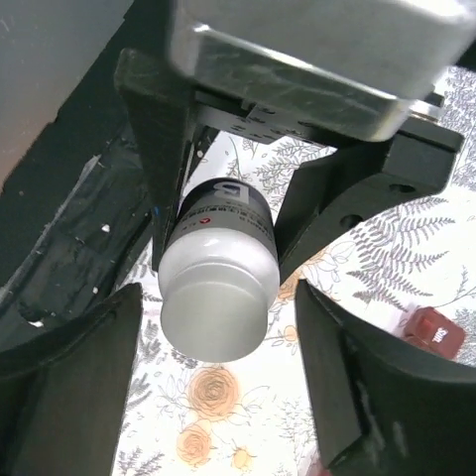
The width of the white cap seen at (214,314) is 0.038 m.
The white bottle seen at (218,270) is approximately 0.048 m in width.
